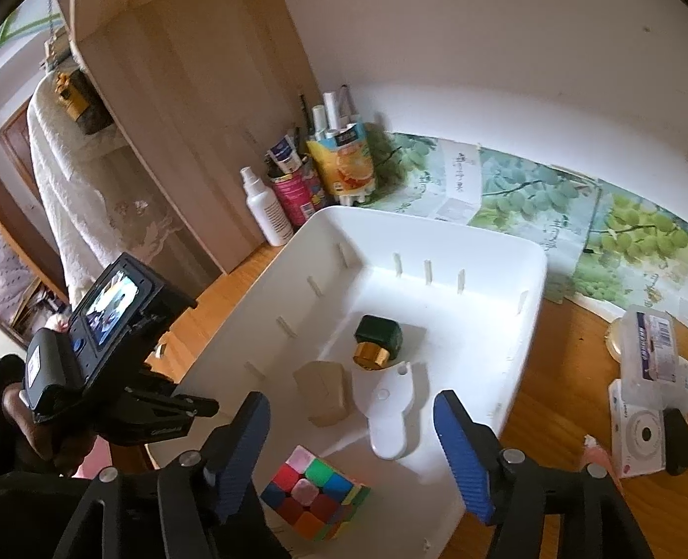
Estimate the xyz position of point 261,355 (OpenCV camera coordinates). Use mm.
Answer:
(-94, 84, 328)

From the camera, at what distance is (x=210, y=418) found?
27.8 cm

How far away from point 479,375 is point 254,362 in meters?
0.240

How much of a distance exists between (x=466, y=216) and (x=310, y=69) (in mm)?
372

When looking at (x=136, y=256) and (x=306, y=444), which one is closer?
(x=306, y=444)

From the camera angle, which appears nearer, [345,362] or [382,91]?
[345,362]

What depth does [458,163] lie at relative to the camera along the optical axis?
407 mm

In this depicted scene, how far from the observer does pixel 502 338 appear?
28.0 cm

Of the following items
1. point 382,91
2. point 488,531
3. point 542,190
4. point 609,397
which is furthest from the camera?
point 382,91

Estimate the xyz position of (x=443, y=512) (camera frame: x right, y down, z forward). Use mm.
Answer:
(84, 193, 190)

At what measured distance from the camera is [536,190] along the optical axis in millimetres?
336

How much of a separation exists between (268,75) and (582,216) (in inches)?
19.72

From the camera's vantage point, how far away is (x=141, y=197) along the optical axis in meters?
0.403

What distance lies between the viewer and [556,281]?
1.002ft

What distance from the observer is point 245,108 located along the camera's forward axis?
1.319 feet

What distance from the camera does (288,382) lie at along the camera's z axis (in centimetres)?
32.3

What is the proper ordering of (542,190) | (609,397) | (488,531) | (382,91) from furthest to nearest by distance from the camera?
(382,91) → (542,190) → (609,397) → (488,531)

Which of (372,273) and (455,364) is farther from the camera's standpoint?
(372,273)

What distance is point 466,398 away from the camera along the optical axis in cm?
25.4

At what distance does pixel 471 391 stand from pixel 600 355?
0.510 ft

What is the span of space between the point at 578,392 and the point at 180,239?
606mm

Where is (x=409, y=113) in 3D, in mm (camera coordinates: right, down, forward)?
(94, -252, 403)

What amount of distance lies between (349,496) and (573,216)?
1.339 ft
